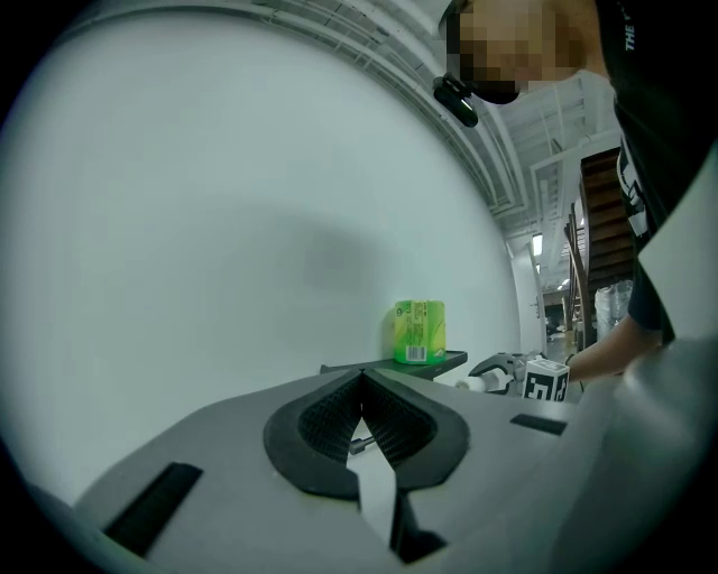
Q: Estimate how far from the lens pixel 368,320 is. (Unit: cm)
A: 28.5 centimeters.
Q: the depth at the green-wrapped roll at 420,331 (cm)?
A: 25.8 centimeters.
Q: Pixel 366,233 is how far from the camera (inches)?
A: 12.5 inches.
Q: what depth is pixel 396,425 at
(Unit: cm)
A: 6.8 centimeters.
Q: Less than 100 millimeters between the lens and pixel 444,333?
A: No.
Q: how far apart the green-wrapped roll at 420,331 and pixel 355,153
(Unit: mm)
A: 420 millimeters.
